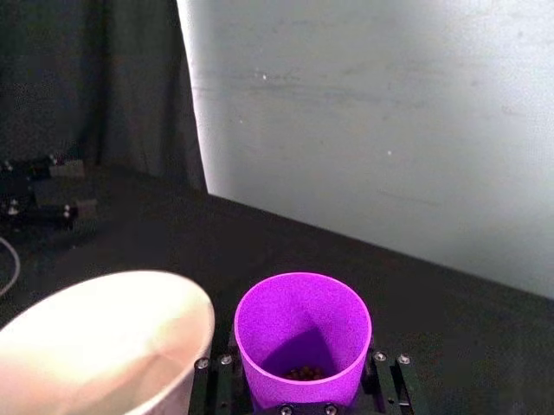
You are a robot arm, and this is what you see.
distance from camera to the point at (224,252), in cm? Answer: 43.9 centimeters
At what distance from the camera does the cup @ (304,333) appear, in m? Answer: 0.168 meters
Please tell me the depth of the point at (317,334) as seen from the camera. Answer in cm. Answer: 16.7 centimeters
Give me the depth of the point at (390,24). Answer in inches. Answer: 24.0 inches
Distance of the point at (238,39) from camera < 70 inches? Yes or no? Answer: yes
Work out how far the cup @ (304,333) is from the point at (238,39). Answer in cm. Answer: 81.7 centimeters
